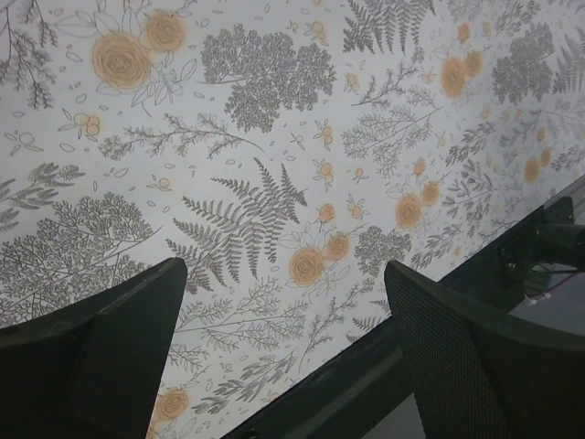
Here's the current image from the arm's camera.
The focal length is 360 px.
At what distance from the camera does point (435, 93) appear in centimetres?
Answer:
41.6
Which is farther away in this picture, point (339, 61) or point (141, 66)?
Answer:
point (339, 61)
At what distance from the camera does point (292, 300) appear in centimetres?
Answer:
35.9
